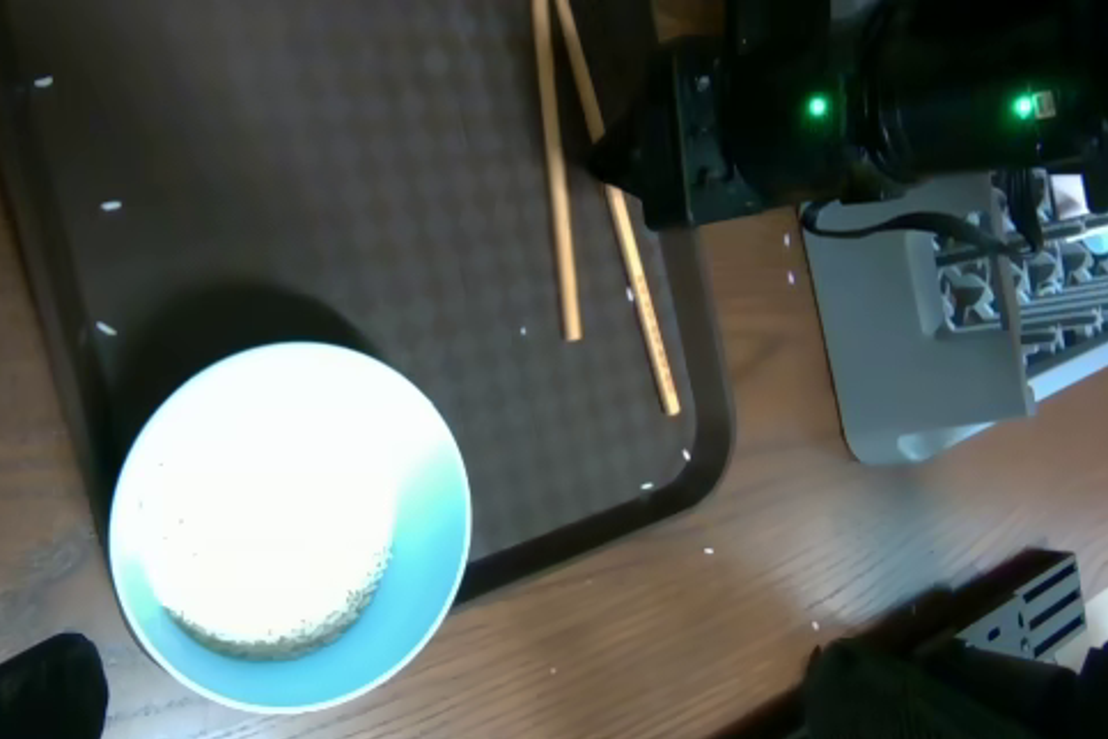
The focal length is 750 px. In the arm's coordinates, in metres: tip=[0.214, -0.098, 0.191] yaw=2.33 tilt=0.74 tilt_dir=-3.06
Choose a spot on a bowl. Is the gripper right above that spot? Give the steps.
Bowl: at (292, 533)
Spot straight below the gripper: (192, 553)
Error right in the image ≈ 0.036 m
Error up in the image ≈ 0.006 m
Image right, in the arm's axes = (cos(yaw), sin(yaw)) = (cos(2.33), sin(2.33)) = (-0.688, 0.725)
Image up, in the arm's axes = (-sin(yaw), cos(yaw)) = (-0.725, -0.688)
Move = error right · image right + error up · image up = 0.036 · (-0.688, 0.725) + 0.006 · (-0.725, -0.688) = (-0.029, 0.022) m
Target = tip + move = (0.214, -0.098) + (-0.029, 0.022) = (0.185, -0.076) m
Distance to move = √((-0.029)² + 0.022²) = 0.036 m
Lined up (within 0.02 m)? 0.036 ≥ 0.02, so no
